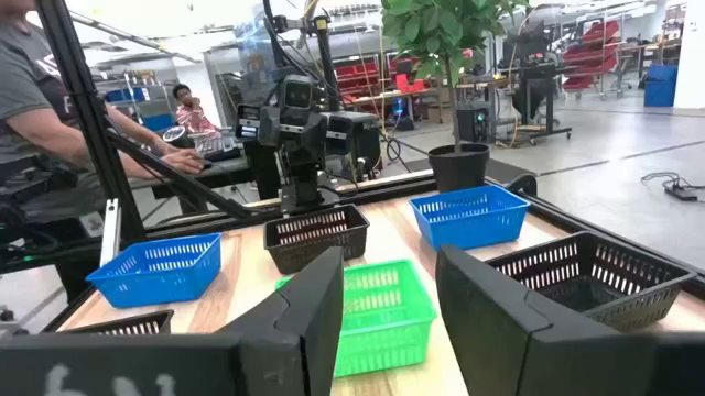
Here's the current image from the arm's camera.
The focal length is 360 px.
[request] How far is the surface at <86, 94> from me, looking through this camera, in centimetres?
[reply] The depth is 56.1 centimetres.
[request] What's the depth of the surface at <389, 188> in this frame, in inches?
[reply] About 30.6 inches.
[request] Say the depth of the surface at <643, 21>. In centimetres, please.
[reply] 342.5 centimetres, roughly.
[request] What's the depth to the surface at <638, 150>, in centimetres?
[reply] It's about 273.0 centimetres away.
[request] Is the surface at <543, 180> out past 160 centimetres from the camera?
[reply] Yes
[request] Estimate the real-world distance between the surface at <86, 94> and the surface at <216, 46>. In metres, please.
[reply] Close to 2.871 metres.
